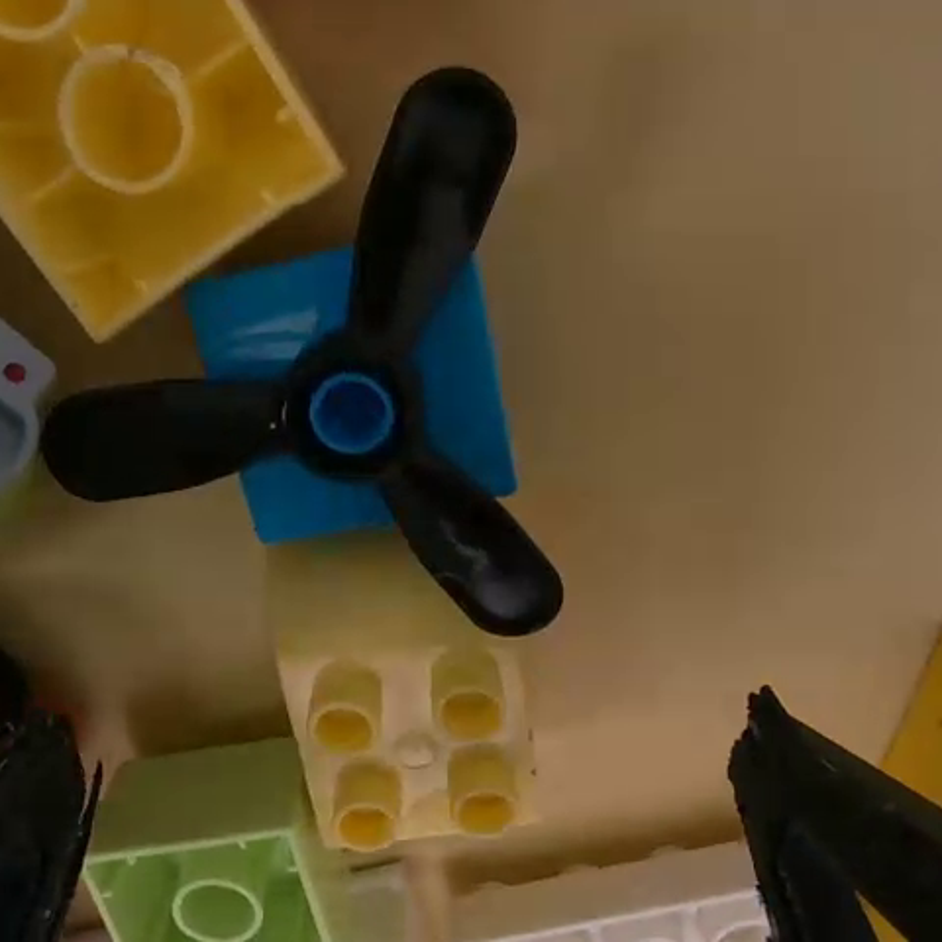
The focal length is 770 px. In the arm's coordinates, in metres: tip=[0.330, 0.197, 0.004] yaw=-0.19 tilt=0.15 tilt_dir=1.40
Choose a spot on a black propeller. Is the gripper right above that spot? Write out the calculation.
Black propeller: pixel (303, 413)
Spot straight below the gripper: (397, 713)
Gap right in the image ≈ -0.009 m
Gap up in the image ≈ 0.043 m
Image right, in the arm's axes = (cos(yaw), sin(yaw)) = (cos(-0.19), sin(-0.19)) = (0.982, -0.189)
Image up, in the arm's axes = (-sin(yaw), cos(yaw)) = (0.189, 0.982)
Move = gap right × image right + gap up × image up = -0.009 × (0.982, -0.189) + 0.043 × (0.189, 0.982) = (-0.001, 0.044) m
Target = tip + move = (0.330, 0.197) + (-0.001, 0.044) = (0.329, 0.241) m
Distance to move = √((-0.001)² + 0.044²) = 0.044 m
Lined up (within 0.02 m)? 0.044 ≥ 0.02, so no
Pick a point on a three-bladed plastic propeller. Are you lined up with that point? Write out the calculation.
Three-bladed plastic propeller: pixel (426, 218)
Spot straight below the gripper: (397, 713)
Gap right in the image ≈ 0.004 m
Gap up in the image ≈ 0.063 m
Image right, in the arm's axes = (cos(yaw), sin(yaw)) = (cos(-0.19), sin(-0.19)) = (0.982, -0.189)
Image up, in the arm's axes = (-sin(yaw), cos(yaw)) = (0.189, 0.982)
Move = gap right × image right + gap up × image up = 0.004 × (0.982, -0.189) + 0.063 × (0.189, 0.982) = (0.016, 0.061) m
Target = tip + move = (0.330, 0.197) + (0.016, 0.061) = (0.346, 0.258) m
Distance to move = √(0.016² + 0.061²) = 0.063 m
Lined up (within 0.02 m)? 0.063 ≥ 0.02, so no
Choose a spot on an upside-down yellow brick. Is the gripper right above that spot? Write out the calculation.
Upside-down yellow brick: pixel (24, 128)
Spot straight below the gripper: (397, 713)
Gap right in the image ≈ -0.038 m
Gap up in the image ≈ 0.073 m
Image right, in the arm's axes = (cos(yaw), sin(yaw)) = (cos(-0.19), sin(-0.19)) = (0.982, -0.189)
Image up, in the arm's axes = (-sin(yaw), cos(yaw)) = (0.189, 0.982)
Move = gap right × image right + gap up × image up = -0.038 × (0.982, -0.189) + 0.073 × (0.189, 0.982) = (-0.024, 0.079) m
Target = tip + move = (0.330, 0.197) + (-0.024, 0.079) = (0.306, 0.276) m
Distance to move = √((-0.024)² + 0.079²) = 0.083 m
Lined up (within 0.02 m)? 0.083 ≥ 0.02, so no
